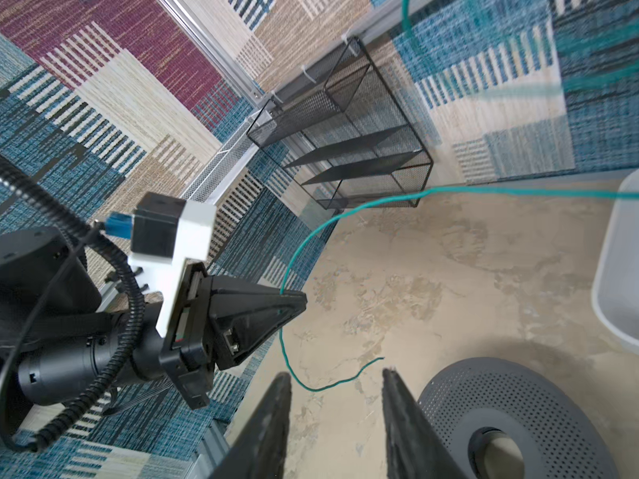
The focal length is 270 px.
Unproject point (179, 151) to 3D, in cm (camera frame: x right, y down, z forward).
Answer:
(-34.2, -20.4, 68.7)

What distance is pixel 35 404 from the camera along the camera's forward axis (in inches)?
8.27

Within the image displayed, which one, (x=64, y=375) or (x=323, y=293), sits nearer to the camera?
(x=64, y=375)

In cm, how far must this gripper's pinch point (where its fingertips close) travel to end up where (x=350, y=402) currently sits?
48.0

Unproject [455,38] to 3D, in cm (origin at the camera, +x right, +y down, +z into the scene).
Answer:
(22.0, -30.4, 41.7)

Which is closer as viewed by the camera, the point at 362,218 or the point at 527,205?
the point at 527,205

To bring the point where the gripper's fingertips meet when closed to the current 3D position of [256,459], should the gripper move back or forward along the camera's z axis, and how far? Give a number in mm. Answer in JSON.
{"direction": "back", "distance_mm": 33}

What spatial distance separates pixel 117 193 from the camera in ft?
2.03

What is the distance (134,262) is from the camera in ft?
0.60

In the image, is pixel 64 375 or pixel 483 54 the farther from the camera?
pixel 483 54

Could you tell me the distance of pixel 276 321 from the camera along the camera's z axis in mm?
250

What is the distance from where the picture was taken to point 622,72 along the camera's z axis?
0.34 m

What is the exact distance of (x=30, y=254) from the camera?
0.610ft

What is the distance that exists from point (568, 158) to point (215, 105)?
80.0 centimetres

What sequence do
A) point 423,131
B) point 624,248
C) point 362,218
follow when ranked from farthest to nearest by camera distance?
point 362,218
point 423,131
point 624,248

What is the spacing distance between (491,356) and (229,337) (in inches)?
14.97

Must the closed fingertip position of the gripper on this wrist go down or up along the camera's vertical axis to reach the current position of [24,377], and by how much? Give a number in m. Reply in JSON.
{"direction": "down", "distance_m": 0.038}

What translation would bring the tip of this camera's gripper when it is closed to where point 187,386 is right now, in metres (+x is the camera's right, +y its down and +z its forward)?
(-0.099, 0.049, 0.106)

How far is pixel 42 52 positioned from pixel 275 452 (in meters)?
0.79

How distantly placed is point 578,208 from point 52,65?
986mm

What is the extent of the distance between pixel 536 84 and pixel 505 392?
43.1 cm

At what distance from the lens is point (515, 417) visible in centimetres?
28.6

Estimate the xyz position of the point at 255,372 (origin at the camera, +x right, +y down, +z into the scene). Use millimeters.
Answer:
(-188, 371, 825)

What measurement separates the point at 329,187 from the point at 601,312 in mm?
737

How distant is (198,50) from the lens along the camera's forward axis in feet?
2.30

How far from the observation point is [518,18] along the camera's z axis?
35.5 centimetres

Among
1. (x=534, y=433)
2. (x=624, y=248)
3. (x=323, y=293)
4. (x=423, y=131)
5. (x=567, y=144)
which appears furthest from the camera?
(x=323, y=293)
